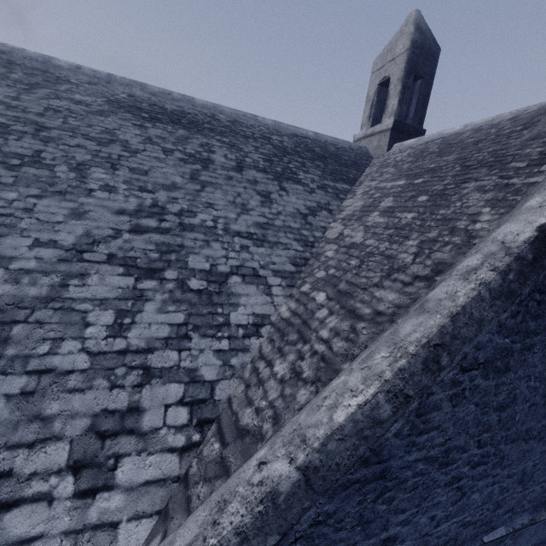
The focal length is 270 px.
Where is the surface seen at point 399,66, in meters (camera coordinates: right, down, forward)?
(3.73, -6.07, 8.05)

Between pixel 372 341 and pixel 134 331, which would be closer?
pixel 372 341

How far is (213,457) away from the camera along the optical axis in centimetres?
277

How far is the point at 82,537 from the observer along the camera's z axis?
7.74ft

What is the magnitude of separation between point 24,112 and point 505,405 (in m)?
8.37

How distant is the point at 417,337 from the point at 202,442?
2506 millimetres

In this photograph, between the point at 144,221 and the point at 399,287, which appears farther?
the point at 144,221

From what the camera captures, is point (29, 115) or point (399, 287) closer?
point (399, 287)

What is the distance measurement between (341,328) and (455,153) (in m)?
4.45

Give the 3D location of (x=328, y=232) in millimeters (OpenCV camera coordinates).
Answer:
(1147, -845, 5691)

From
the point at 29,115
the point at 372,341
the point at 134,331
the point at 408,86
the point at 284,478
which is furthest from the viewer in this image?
the point at 408,86

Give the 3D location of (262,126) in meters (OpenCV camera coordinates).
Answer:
(-0.29, -4.01, 7.48)

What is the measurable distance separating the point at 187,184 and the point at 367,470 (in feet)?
16.4

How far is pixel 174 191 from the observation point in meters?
4.95

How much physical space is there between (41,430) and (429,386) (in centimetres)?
359

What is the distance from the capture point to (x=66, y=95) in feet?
18.4

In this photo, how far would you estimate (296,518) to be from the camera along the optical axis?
77.5 inches

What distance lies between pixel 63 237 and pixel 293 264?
11.4ft

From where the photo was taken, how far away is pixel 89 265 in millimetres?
3682

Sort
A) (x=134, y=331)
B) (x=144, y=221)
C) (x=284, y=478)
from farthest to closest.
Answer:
(x=144, y=221), (x=134, y=331), (x=284, y=478)

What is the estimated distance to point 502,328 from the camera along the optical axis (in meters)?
2.44

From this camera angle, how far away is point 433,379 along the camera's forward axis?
2.22 m

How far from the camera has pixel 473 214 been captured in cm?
349
